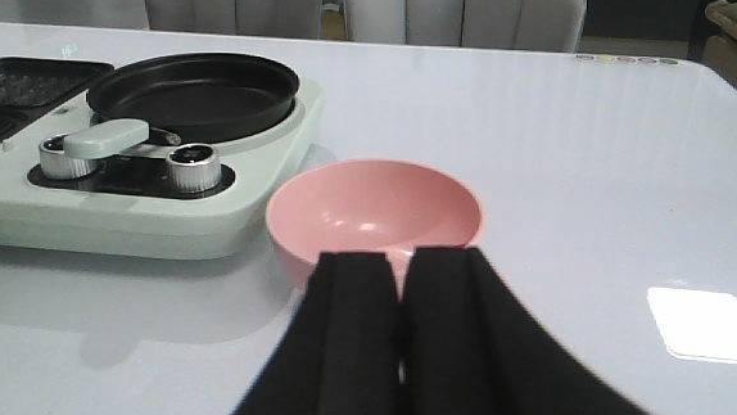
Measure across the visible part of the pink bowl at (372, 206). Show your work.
Actual size ≈ 12.9 cm
Edge pixels: (269, 228), (482, 214)
Apparent size = √((482 − 269)² + (228 − 214)²) = 213 px
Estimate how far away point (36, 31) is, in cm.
91.9
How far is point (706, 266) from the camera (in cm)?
44.4
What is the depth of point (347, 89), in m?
0.74
